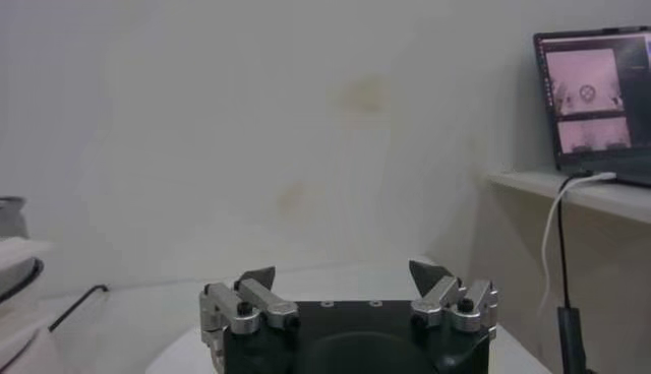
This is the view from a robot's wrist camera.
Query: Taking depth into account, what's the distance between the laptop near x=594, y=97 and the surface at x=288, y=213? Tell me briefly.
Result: Measured in 3D, the distance from the laptop near x=594, y=97 to the surface at x=288, y=213 is 59.7cm.
